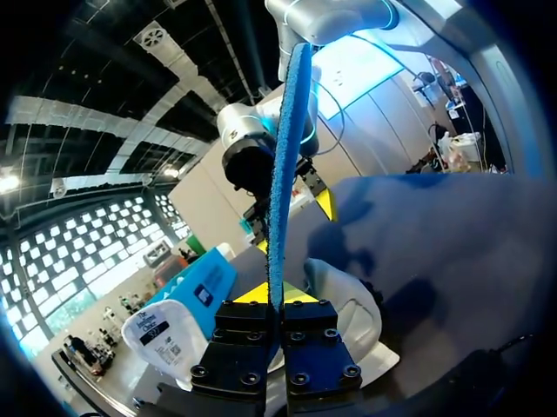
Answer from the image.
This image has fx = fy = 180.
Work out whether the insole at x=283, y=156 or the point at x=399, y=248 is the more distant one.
the point at x=399, y=248

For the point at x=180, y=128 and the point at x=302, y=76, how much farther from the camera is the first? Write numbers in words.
nineteen feet

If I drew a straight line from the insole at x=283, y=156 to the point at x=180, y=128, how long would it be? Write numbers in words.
twenty-five feet

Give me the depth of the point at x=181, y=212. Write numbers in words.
eight feet

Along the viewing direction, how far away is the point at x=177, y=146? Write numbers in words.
twenty-one feet

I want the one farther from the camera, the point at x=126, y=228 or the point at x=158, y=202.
the point at x=158, y=202

